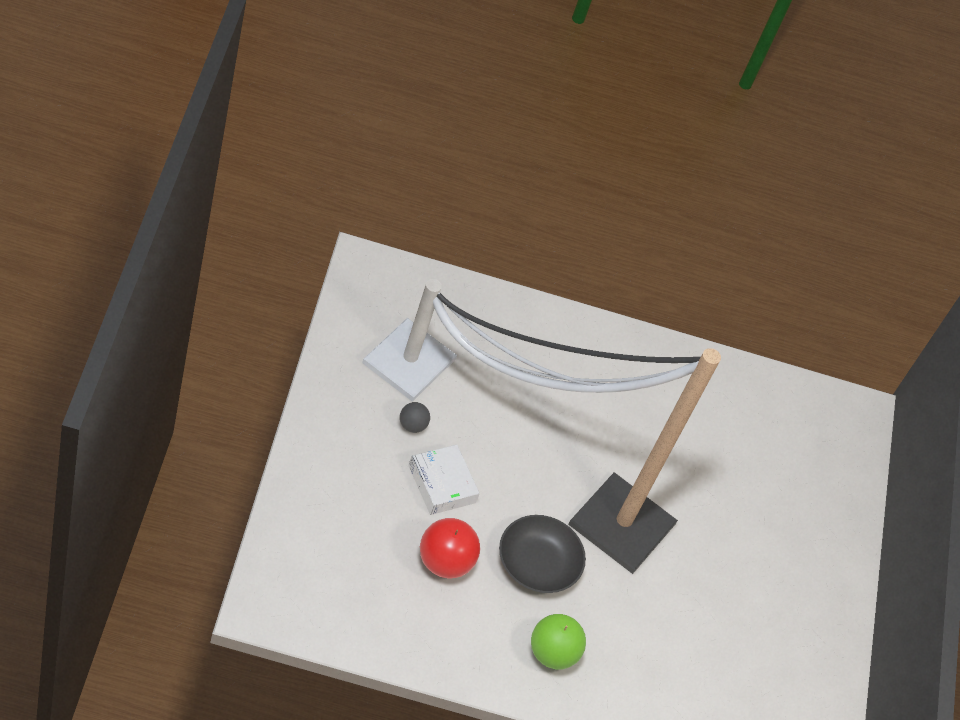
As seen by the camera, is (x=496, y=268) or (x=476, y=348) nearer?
(x=476, y=348)

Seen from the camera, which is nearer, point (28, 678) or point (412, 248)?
point (28, 678)

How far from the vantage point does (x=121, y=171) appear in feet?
12.719

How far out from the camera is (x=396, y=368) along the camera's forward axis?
9.522 feet

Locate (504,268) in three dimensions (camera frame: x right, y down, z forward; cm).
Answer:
(4.7, -17.5, 393.9)

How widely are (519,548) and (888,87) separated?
6.676 feet

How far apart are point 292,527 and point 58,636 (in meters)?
0.336

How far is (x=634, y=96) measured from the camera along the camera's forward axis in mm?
4270

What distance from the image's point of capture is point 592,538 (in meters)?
2.815

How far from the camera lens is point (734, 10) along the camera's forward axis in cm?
448.1

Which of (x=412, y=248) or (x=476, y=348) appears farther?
(x=412, y=248)

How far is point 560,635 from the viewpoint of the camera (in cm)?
265.7

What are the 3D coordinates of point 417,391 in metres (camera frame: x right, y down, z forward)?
(-0.088, 0.044, 2.888)

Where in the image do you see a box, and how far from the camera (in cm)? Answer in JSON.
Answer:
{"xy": [443, 479], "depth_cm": 280.0}

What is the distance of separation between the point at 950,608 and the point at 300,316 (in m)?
1.569

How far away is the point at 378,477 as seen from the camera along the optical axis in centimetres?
281.2

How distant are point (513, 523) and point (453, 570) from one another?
0.130m

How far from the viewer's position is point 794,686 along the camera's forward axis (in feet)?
9.068
